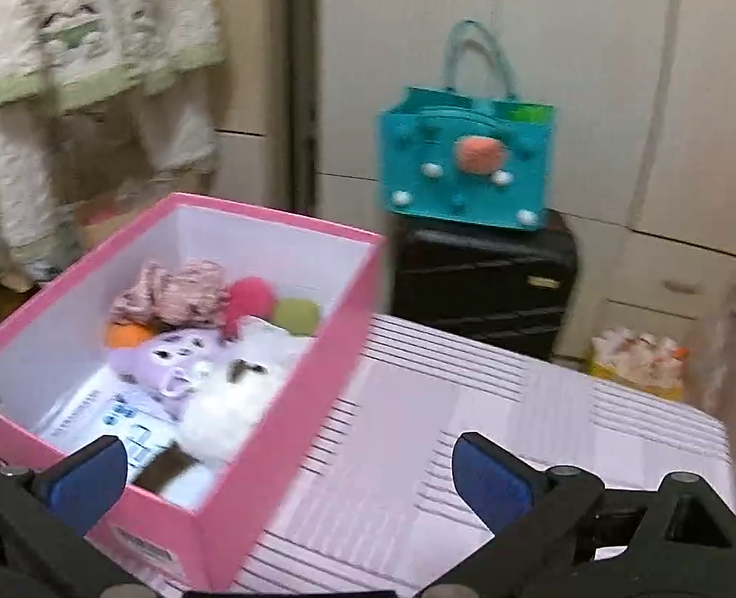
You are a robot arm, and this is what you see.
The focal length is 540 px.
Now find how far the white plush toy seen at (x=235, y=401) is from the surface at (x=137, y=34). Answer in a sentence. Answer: The segment joining the surface at (x=137, y=34) and the white plush toy seen at (x=235, y=401) has a length of 36.7 in.
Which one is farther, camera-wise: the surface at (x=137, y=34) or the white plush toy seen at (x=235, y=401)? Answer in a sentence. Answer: Out of the surface at (x=137, y=34) and the white plush toy seen at (x=235, y=401), the one further from the camera is the surface at (x=137, y=34).
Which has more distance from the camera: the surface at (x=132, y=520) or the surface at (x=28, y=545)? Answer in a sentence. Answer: In terms of distance to the camera, between the surface at (x=28, y=545) and the surface at (x=132, y=520) the larger belongs to the surface at (x=132, y=520).
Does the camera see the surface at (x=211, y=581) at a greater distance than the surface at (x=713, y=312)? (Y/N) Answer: N
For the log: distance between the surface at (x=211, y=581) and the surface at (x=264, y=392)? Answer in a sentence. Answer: The actual distance between the surface at (x=211, y=581) and the surface at (x=264, y=392) is close to 4.7 in.
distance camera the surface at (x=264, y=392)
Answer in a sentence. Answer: The surface at (x=264, y=392) has a depth from the camera of 12.9 in.
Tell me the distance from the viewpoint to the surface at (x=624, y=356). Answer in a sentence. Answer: The distance from the camera to the surface at (x=624, y=356) is 47.9 in.
